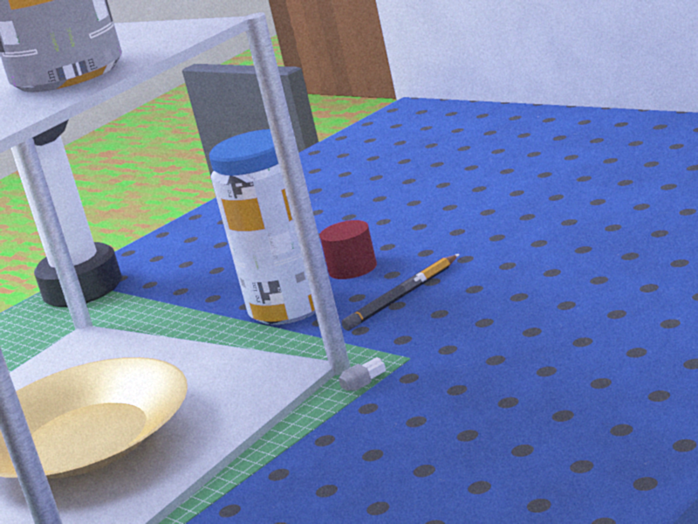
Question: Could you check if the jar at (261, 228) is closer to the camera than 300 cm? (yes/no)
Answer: Yes

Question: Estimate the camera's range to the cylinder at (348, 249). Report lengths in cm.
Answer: 117.5 cm

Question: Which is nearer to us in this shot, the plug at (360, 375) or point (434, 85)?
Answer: The plug at (360, 375)

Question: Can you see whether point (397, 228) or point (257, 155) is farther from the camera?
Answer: Point (397, 228)

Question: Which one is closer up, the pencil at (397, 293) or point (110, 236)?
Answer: The pencil at (397, 293)

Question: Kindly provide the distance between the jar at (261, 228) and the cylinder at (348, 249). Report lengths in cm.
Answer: 11.3 cm

